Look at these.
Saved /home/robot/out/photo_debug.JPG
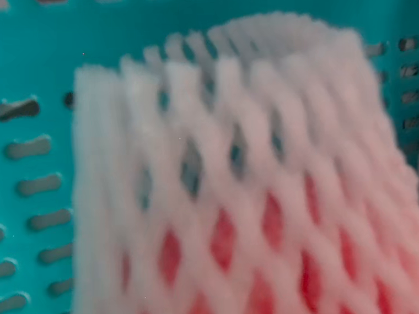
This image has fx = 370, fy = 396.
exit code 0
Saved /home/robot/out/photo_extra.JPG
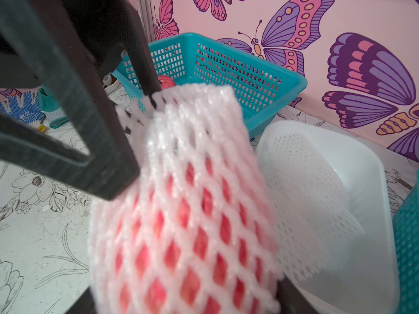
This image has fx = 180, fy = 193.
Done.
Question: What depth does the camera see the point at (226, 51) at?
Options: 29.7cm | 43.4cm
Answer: 43.4cm

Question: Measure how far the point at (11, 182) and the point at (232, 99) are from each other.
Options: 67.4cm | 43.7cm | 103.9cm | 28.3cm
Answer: 43.7cm

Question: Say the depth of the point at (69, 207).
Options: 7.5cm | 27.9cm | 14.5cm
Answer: 27.9cm

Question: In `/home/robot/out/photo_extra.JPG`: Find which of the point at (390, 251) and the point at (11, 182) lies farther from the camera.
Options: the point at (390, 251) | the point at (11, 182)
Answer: the point at (11, 182)

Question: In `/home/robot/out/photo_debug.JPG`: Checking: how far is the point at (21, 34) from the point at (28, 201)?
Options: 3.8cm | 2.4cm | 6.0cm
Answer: 3.8cm

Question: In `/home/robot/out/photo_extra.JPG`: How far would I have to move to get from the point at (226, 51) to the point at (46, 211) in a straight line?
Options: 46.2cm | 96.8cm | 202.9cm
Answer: 46.2cm

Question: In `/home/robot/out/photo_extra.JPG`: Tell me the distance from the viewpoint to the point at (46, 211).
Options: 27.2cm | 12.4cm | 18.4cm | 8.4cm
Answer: 27.2cm

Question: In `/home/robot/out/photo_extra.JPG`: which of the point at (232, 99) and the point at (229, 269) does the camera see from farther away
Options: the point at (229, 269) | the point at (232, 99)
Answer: the point at (232, 99)

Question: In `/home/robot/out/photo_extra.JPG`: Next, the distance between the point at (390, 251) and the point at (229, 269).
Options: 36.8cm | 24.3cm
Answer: 24.3cm

